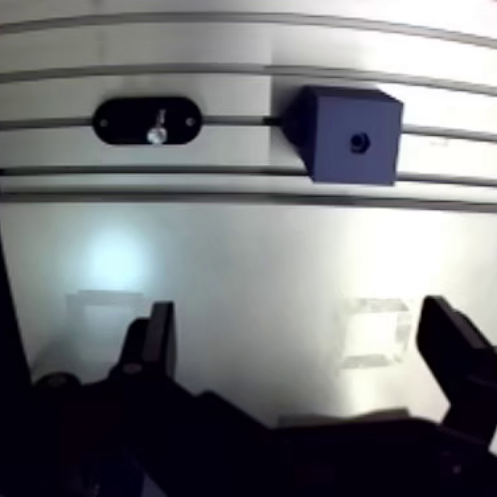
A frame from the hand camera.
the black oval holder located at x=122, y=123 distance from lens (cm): 46
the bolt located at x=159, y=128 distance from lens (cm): 43
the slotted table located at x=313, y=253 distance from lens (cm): 52
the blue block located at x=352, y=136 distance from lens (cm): 41
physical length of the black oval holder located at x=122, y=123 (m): 0.11
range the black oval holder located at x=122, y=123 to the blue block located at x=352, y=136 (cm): 21
